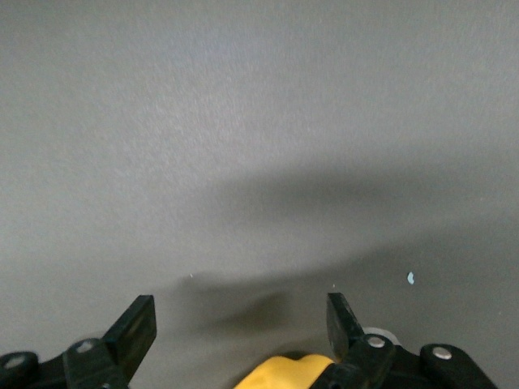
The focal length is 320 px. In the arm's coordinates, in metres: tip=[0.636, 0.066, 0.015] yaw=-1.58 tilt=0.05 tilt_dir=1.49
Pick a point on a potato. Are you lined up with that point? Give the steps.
Potato: pixel (288, 374)
Going straight down, the gripper lands at: (246, 299)
Error right in the picture ≈ 0.024 m
Error up in the picture ≈ -0.032 m
Picture right, in the arm's axes = (cos(yaw), sin(yaw)) = (cos(-1.58), sin(-1.58)) = (-0.009, -1.000)
Picture up, in the arm's axes = (-sin(yaw), cos(yaw)) = (1.000, -0.009)
Move = error right × picture right + error up × picture up = 0.024 × (-0.009, -1.000) + (-0.032) × (1.000, -0.009) = (-0.032, -0.024) m
New position = tip + move = (0.636, 0.066) + (-0.032, -0.024) = (0.604, 0.042) m
Distance to move = √((-0.032)² + (-0.024)²) = 0.040 m
Lined up (within 0.02 m)? 0.040 ≥ 0.02, so no
